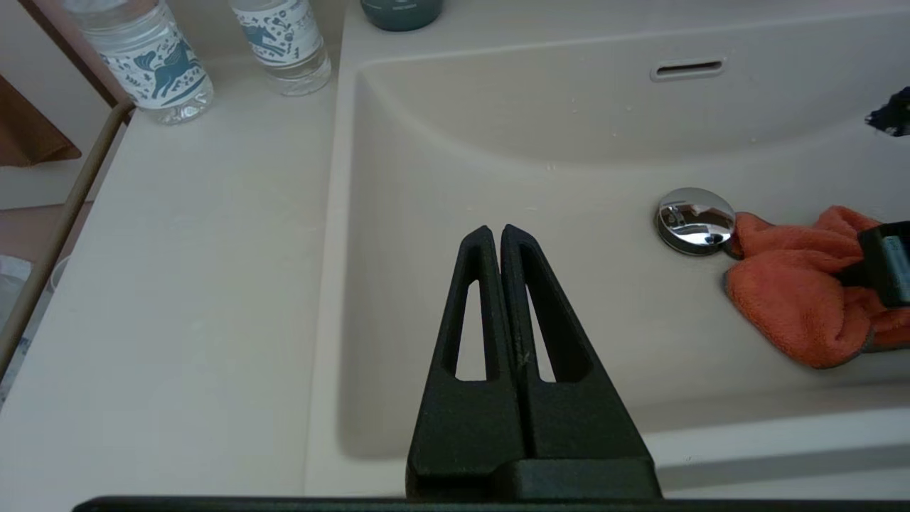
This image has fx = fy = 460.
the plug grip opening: 7 cm.
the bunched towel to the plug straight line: 10 cm.
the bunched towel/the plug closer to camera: The bunched towel.
